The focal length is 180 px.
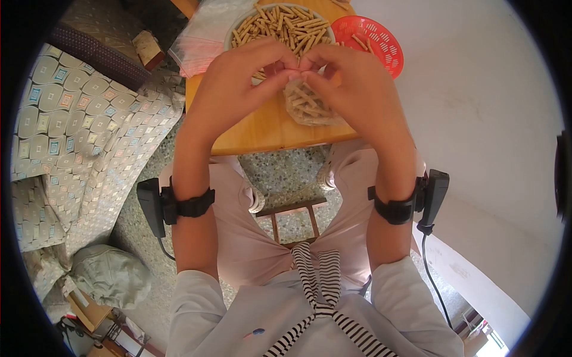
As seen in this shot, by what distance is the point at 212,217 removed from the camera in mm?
246

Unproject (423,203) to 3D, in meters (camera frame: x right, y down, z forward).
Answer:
(0.166, 0.033, 0.183)

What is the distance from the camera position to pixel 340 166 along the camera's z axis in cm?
37.6

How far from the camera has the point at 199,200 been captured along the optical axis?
19.6 cm

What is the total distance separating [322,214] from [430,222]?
657 mm

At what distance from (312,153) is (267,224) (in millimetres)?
385

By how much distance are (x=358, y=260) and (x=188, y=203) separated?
1.084ft

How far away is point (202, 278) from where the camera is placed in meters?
0.207

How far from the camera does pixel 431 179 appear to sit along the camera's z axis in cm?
16.9

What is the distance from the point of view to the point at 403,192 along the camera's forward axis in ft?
0.577

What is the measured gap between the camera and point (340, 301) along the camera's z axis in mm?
228

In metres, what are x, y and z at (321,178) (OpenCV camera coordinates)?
(0.118, 0.004, 0.709)

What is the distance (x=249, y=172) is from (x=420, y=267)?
51.80 inches

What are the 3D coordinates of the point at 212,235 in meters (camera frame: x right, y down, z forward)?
(-0.118, 0.088, 0.249)

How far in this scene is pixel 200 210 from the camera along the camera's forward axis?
201mm

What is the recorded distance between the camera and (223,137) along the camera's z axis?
34.5 cm
